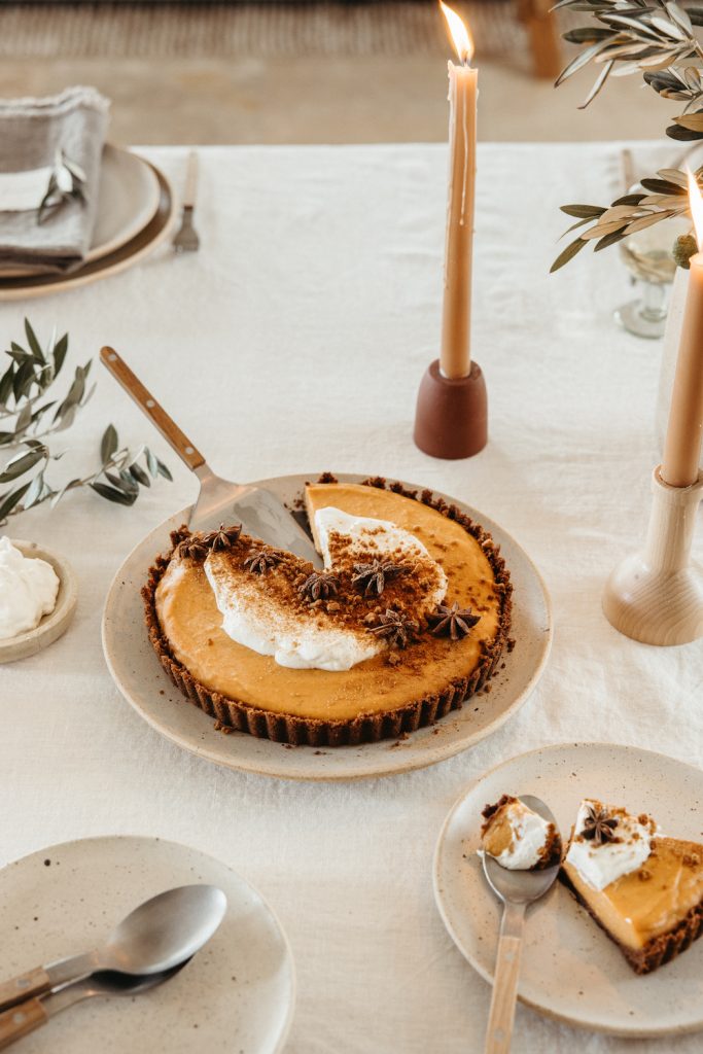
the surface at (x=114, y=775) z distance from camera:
1.081 m
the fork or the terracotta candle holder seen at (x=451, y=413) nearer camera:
The terracotta candle holder
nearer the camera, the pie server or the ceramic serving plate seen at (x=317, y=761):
The ceramic serving plate
